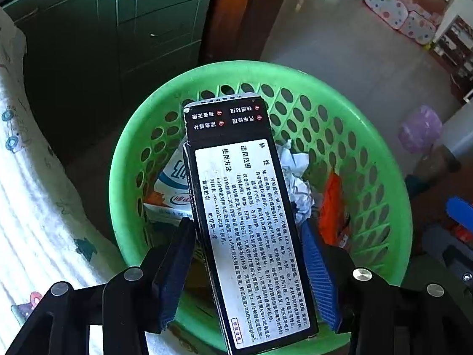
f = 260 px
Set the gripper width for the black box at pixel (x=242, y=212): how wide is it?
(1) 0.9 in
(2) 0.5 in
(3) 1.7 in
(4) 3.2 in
(3)

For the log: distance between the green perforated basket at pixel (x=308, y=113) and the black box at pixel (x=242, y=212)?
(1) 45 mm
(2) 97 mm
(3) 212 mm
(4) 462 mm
(3)

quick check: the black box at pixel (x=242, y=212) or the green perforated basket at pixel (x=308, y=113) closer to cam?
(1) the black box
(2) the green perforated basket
(1)

